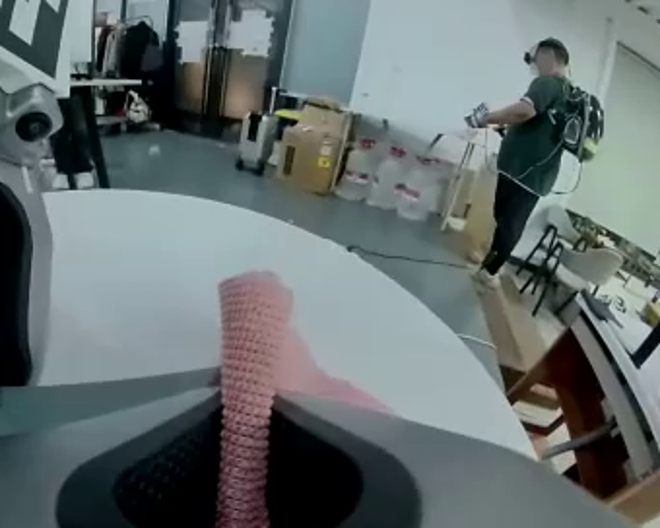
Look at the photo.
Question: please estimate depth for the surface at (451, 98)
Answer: 2.651 meters from the camera.

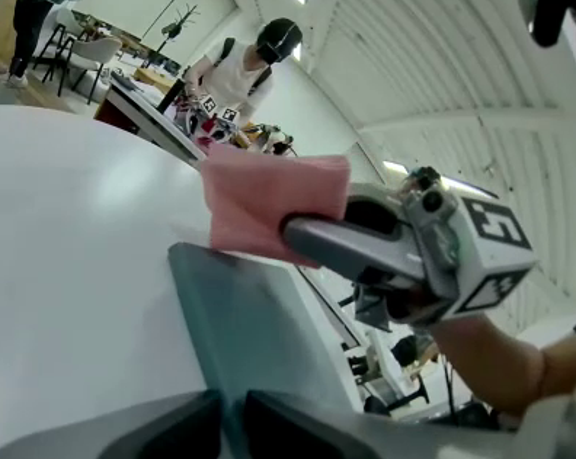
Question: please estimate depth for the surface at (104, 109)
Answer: 0.844 meters from the camera.

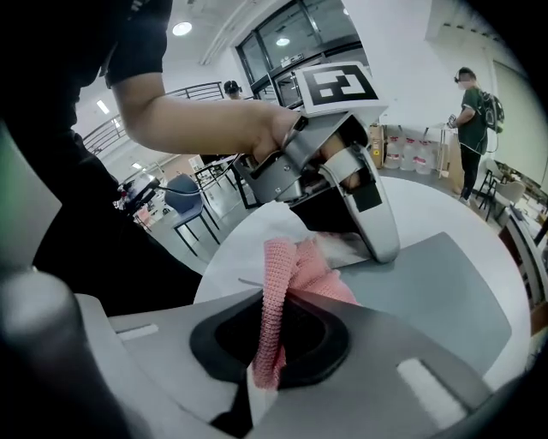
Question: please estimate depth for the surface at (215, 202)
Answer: 2.676 meters from the camera.

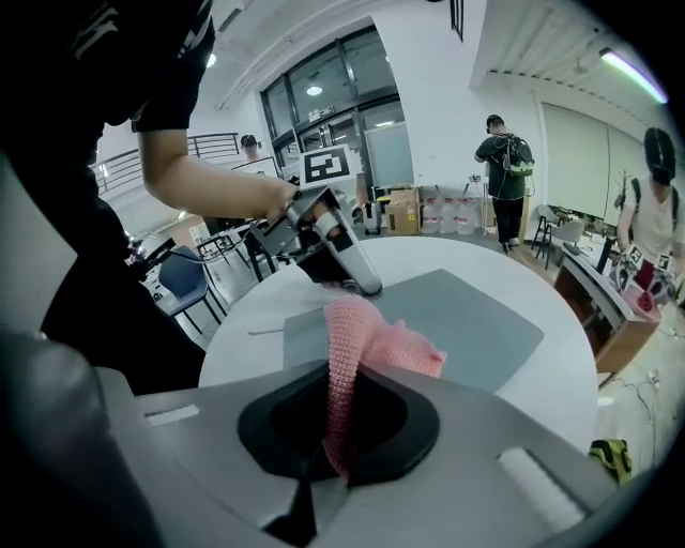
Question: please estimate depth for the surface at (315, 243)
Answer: 0.220 meters from the camera.

